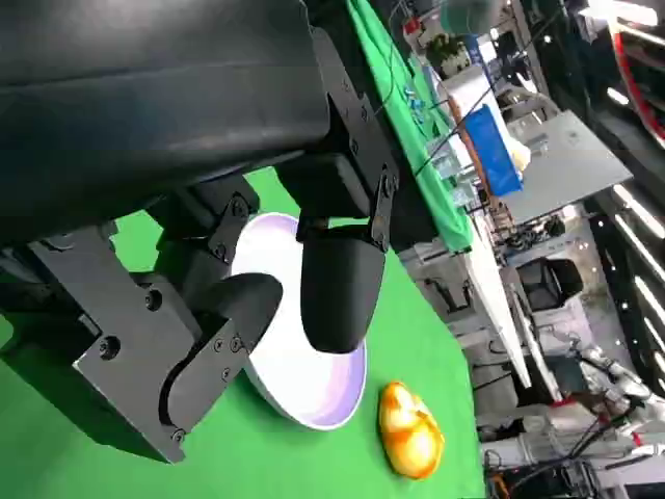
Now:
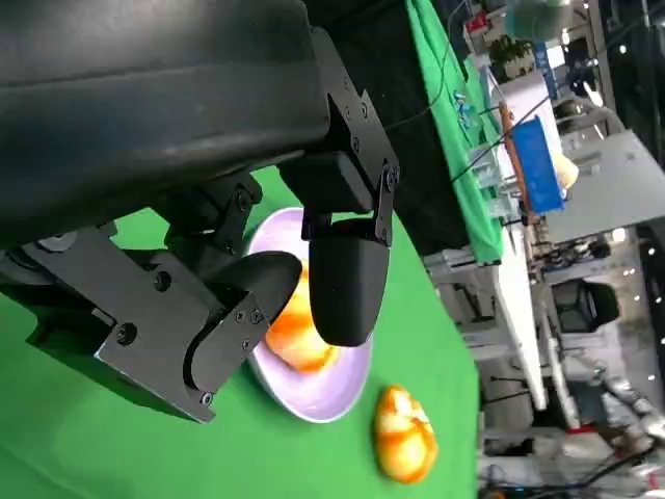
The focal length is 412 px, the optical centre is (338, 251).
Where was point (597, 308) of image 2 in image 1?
[561, 283]
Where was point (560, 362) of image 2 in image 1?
[536, 340]
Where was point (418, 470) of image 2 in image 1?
[430, 462]
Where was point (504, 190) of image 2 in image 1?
[464, 179]
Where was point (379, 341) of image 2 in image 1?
[373, 341]
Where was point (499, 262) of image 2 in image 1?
[469, 249]
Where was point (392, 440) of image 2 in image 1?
[399, 437]
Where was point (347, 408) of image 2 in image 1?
[352, 410]
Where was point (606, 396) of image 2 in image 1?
[583, 366]
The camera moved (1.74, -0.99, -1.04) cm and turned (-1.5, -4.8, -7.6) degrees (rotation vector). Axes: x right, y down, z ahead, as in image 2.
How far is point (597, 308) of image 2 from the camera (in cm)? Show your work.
Same point in image 1: (561, 283)
Lens distortion: small
Corrected for the turn = (561, 283) rotated by (1.5, 4.8, 7.6) degrees = (601, 306)
Disparity in x = 601 − 597 = 4 px, too small to triangulate
Depth by eye ≈ 282.2 cm
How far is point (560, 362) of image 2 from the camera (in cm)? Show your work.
Same point in image 1: (536, 340)
Lens distortion: small
Corrected for the turn = (536, 340) rotated by (1.5, 4.8, 7.6) degrees = (565, 361)
Disparity in x = 565 − 560 = 5 px, too small to triangulate
Depth by eye ≈ 225.0 cm
